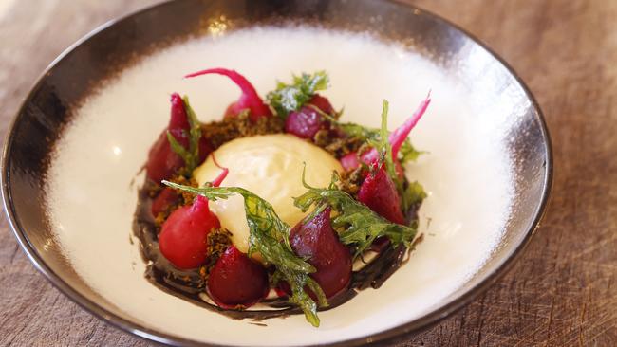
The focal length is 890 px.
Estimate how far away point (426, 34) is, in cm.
47.8
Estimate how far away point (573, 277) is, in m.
0.42
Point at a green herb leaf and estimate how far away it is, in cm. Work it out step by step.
Pixel: (271, 246)
Edge pixels: (166, 181), (322, 304)
Apparent span = √((322 - 166)² + (304 - 181)²) = 199 px
True span ≈ 8.6 cm
Distance = focal length · true span / apparent span = 890 · 8.6 / 199 = 38.5 cm
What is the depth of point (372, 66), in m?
0.49
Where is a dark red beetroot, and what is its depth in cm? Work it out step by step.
Pixel: (189, 231)
Edge pixels: (173, 264), (223, 169)
Apparent span = √((223 - 173)² + (264 - 169)²) = 107 px
True span ≈ 4.9 cm
Distance = focal length · true span / apparent span = 890 · 4.9 / 107 = 40.8 cm
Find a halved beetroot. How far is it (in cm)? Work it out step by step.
Pixel: (323, 253)
Edge pixels: (308, 221), (340, 291)
Apparent span = √((340 - 308)² + (291 - 221)²) = 77 px
True span ≈ 3.3 cm
Distance = focal length · true span / apparent span = 890 · 3.3 / 77 = 38.1 cm
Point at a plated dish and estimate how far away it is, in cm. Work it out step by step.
Pixel: (276, 202)
Edge pixels: (137, 219), (421, 188)
Apparent span = √((421 - 137)² + (219 - 188)²) = 286 px
True span ≈ 13.3 cm
Distance = focal length · true span / apparent span = 890 · 13.3 / 286 = 41.4 cm
